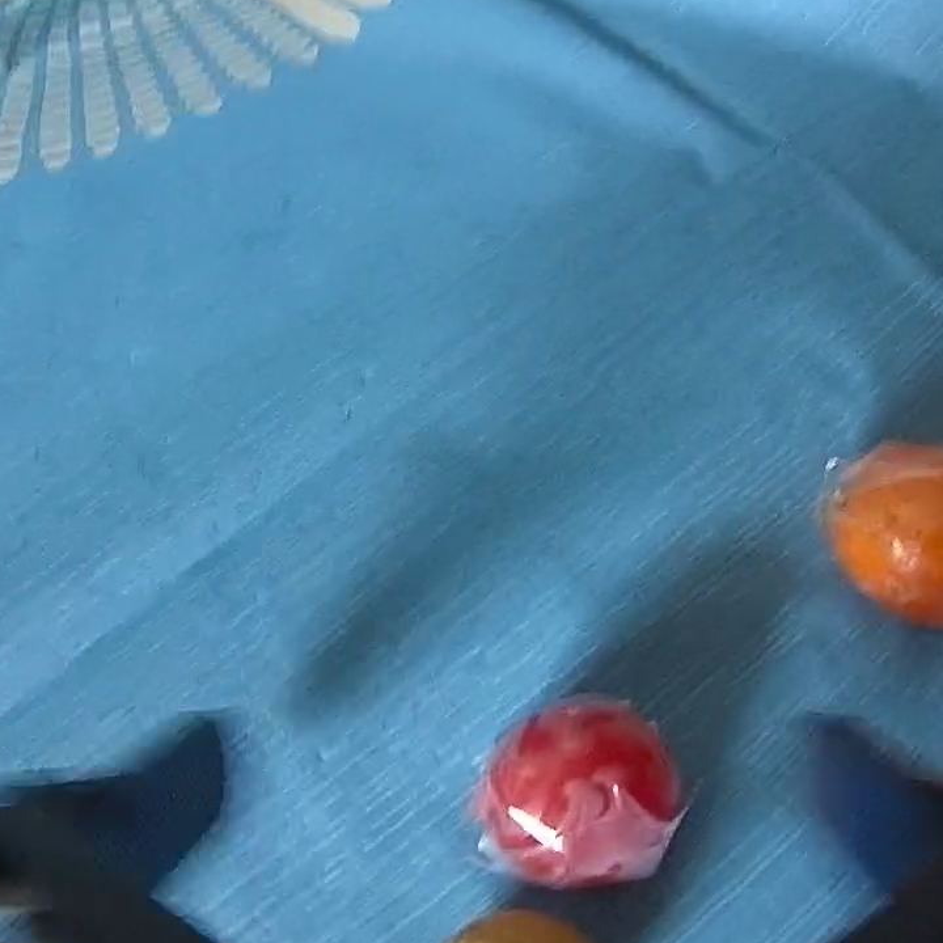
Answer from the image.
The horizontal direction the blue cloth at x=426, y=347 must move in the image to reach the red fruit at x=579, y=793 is right.
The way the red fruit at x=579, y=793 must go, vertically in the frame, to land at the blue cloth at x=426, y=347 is up.
